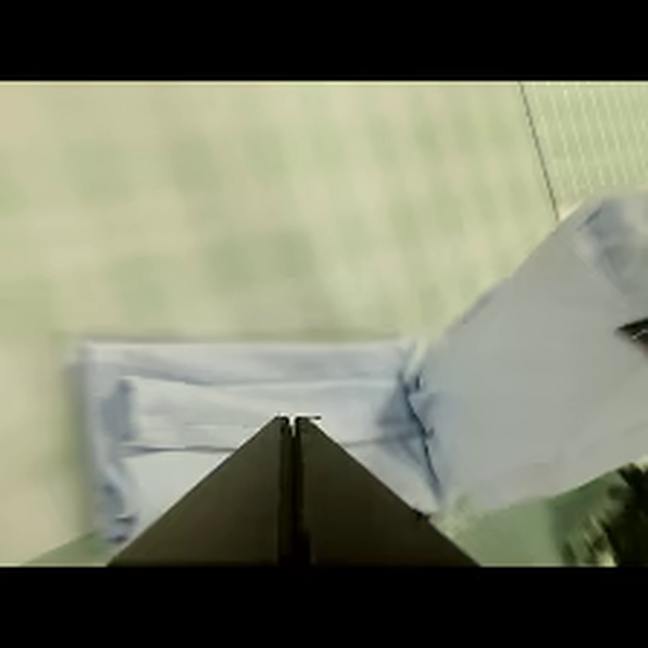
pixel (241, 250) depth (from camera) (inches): 21
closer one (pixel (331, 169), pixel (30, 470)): pixel (30, 470)
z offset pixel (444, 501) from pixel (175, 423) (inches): 7
